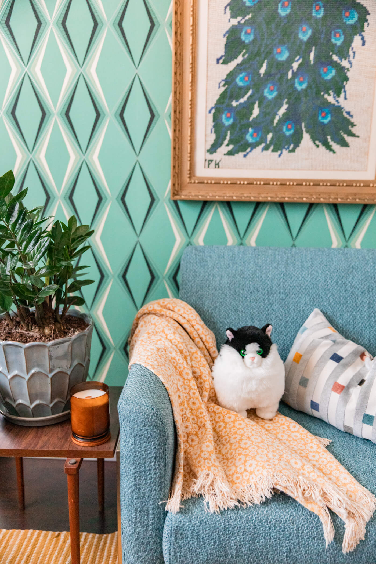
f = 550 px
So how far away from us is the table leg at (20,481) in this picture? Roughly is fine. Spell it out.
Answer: One hundred thirty-seven centimetres.
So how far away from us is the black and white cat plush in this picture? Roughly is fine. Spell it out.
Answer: One hundred eighteen centimetres.
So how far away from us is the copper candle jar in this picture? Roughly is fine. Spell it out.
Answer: One hundred eight centimetres.
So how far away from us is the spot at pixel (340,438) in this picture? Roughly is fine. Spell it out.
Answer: One hundred seventeen centimetres.
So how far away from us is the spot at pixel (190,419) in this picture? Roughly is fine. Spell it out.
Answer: One hundred twelve centimetres.
